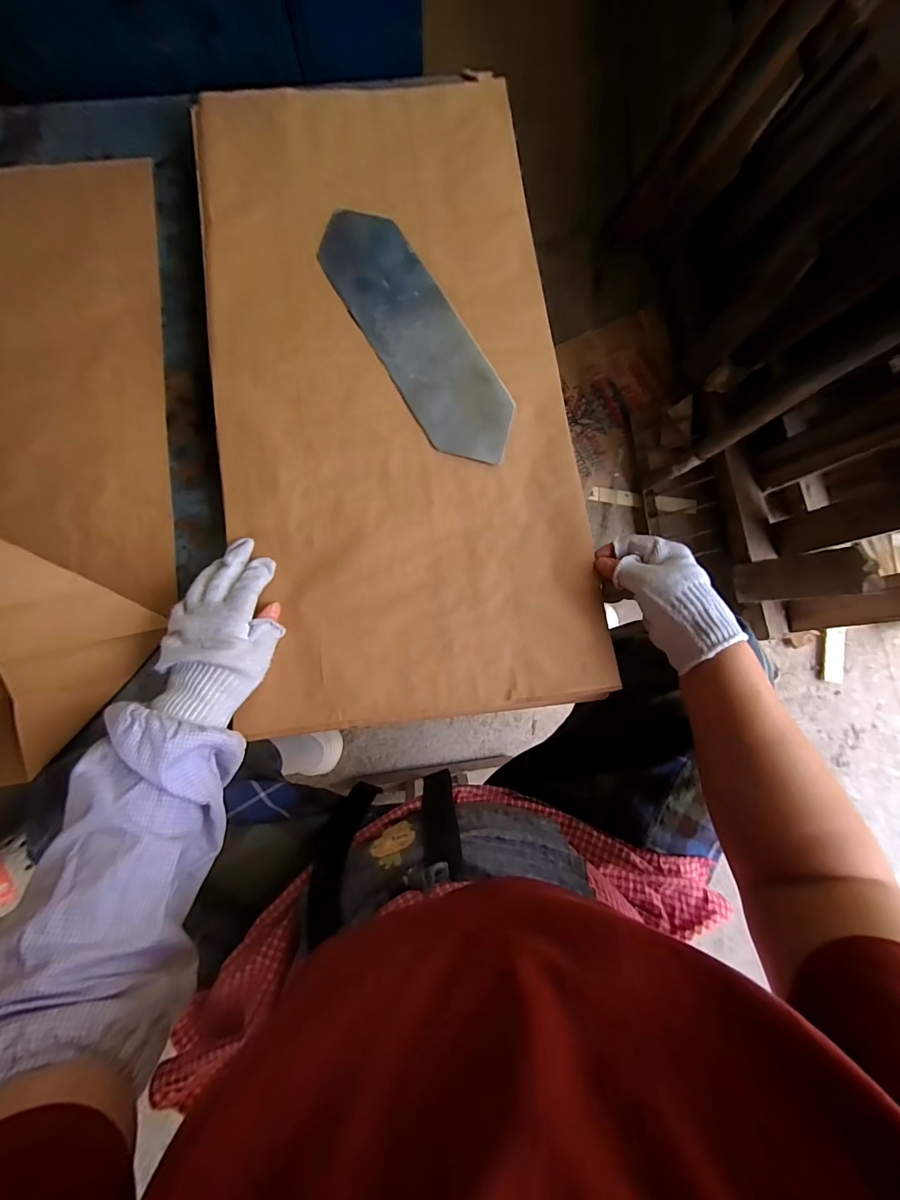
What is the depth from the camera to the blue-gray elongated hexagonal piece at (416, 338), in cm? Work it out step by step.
Edge pixels: (338, 210), (498, 464)
Actual size parallel to the image plane ≈ 32.0 cm
Apparent size = sqrt((498 - 338)^2 + (464 - 210)^2) = 300 px
Focal length ≈ 420 px
Depth = focal length * actual size / apparent size = 420 * 32.0 / 300 = 44.8 cm
